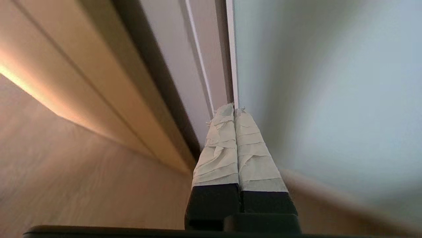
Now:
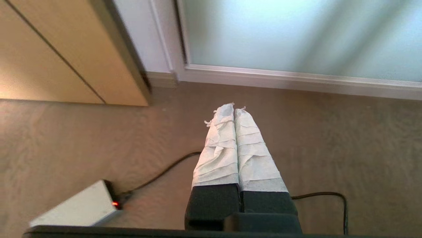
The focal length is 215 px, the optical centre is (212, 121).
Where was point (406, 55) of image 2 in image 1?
out of view
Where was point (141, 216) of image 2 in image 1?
out of view
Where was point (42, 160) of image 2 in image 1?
[100, 194]
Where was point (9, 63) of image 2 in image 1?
[102, 123]
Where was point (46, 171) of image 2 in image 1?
[100, 205]
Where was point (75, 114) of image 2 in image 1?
[136, 162]
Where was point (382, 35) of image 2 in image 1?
out of view
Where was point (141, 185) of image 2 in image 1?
out of view
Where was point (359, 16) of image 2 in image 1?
out of view
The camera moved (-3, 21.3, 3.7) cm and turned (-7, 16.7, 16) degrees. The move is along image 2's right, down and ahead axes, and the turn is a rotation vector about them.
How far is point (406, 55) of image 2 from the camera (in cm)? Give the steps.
Match in image 1: out of view, so can't triangulate
Depth by eye ≈ 63.3 cm
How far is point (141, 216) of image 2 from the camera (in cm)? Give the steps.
Match in image 1: out of view, so can't triangulate
Depth by eye ≈ 63.6 cm
